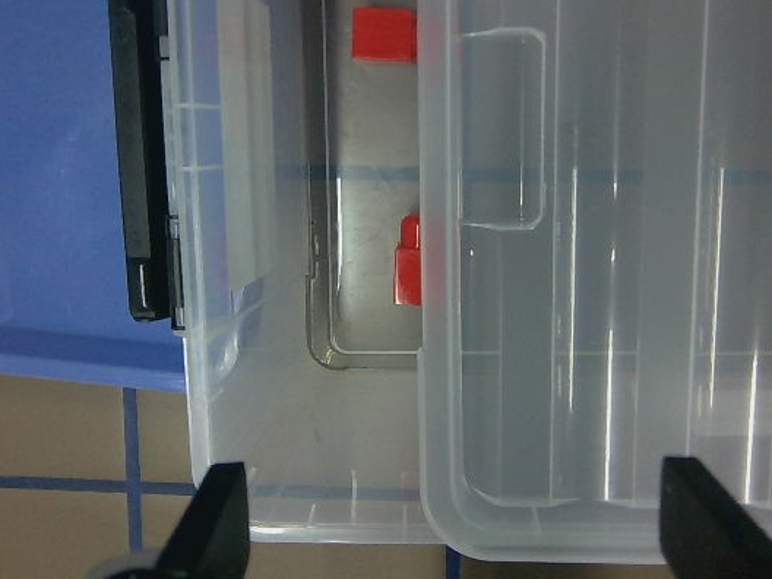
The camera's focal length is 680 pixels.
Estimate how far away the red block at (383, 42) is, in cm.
40.0
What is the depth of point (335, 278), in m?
0.473
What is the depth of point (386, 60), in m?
0.417
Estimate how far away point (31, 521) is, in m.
0.511
